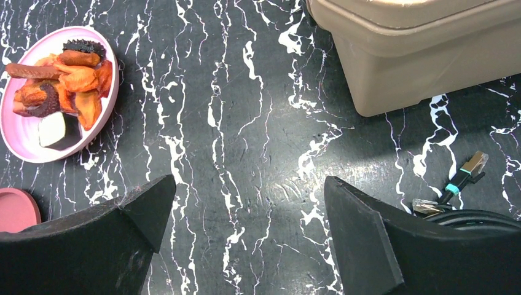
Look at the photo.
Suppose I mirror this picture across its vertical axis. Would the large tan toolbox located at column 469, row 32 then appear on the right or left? left
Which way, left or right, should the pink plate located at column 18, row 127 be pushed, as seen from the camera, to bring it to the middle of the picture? right
